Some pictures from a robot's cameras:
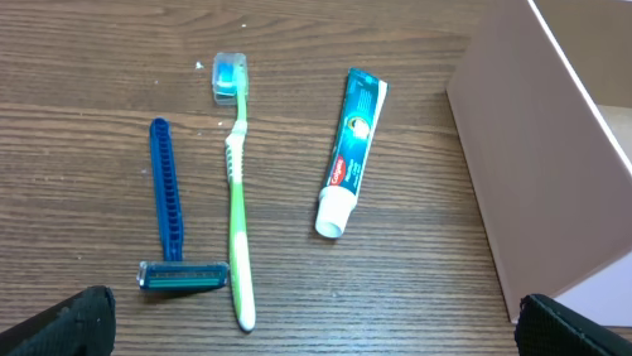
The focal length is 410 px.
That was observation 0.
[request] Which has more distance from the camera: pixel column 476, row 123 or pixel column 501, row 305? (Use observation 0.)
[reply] Pixel column 476, row 123
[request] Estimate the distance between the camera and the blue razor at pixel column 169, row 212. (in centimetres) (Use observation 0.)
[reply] 22.0 cm
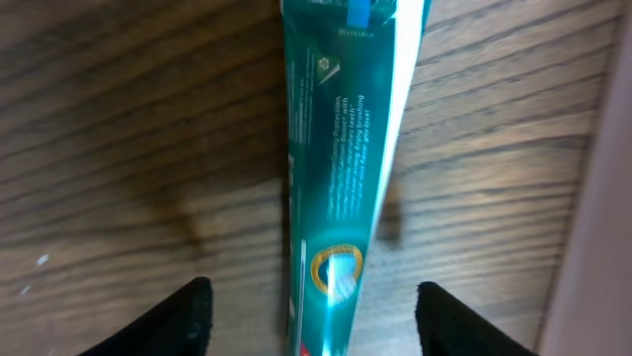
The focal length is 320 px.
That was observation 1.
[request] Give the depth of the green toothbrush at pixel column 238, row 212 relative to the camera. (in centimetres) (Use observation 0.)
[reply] 23.0 cm
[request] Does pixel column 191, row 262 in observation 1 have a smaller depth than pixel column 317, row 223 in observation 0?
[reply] Yep
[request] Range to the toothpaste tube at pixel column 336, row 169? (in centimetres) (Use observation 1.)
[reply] 7.4 cm
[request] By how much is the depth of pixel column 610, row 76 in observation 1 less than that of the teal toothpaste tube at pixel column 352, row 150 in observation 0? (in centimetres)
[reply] 16.8 cm
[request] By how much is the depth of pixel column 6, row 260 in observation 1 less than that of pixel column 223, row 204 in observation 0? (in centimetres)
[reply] 13.7 cm
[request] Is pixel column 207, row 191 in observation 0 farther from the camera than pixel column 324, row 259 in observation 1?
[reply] Yep
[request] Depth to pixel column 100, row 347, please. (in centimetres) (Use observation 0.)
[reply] 9.1 cm
